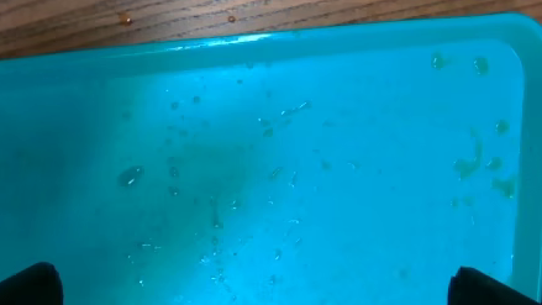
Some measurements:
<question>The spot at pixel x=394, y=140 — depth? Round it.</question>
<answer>26 cm</answer>
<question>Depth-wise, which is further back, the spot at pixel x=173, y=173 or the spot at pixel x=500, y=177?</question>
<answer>The spot at pixel x=500, y=177</answer>
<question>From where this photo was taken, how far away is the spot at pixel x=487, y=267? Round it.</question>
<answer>31 cm</answer>
